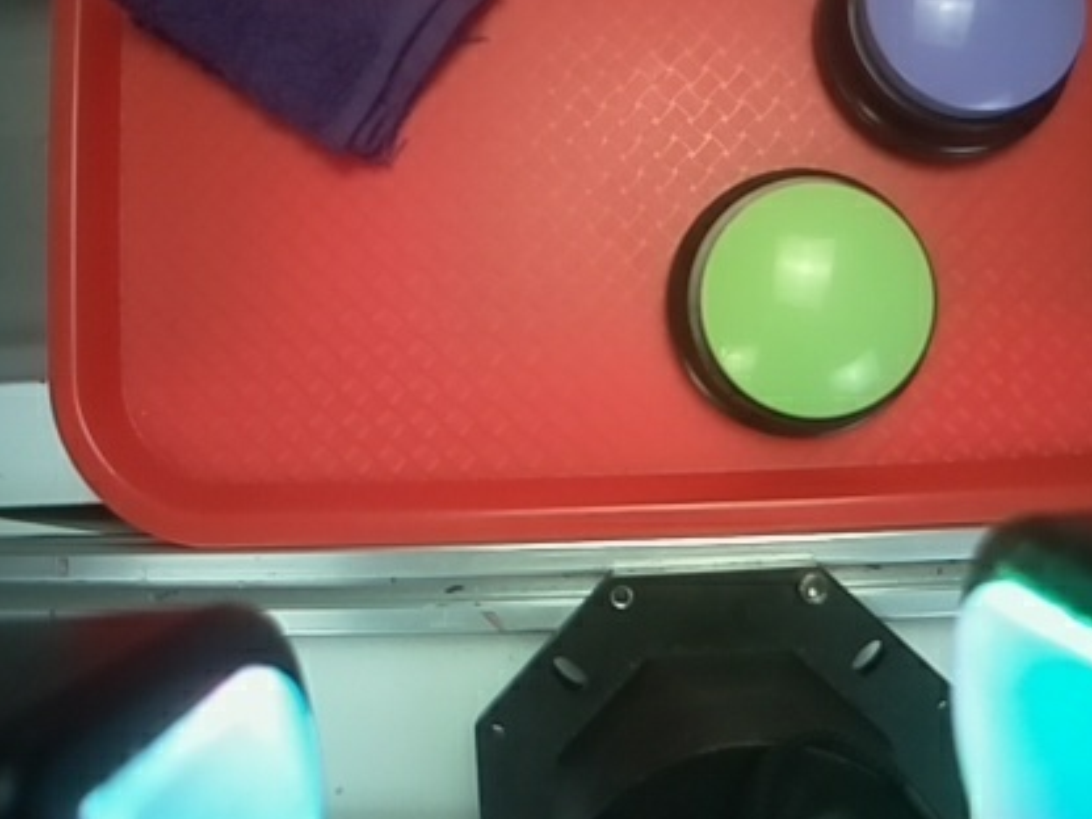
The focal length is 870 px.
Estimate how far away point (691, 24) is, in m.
0.295
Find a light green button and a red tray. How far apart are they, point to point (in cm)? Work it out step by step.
Light green button: at (807, 300), depth ≈ 25.8 cm
Red tray: at (374, 413), depth ≈ 28.6 cm
Difference in the image plane ≈ 14.3 cm
Depth difference = 28.6 − 25.8 = 2.8 cm
Distance = √(difference in the image plane² + depth difference²) = √(14.3² + 2.8²) = 14.6 cm
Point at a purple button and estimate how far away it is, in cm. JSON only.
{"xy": [967, 9], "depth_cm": 26.1}
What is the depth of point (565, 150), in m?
0.292
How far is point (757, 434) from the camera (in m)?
0.289
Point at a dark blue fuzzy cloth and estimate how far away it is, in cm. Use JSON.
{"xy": [305, 38], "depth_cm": 28.0}
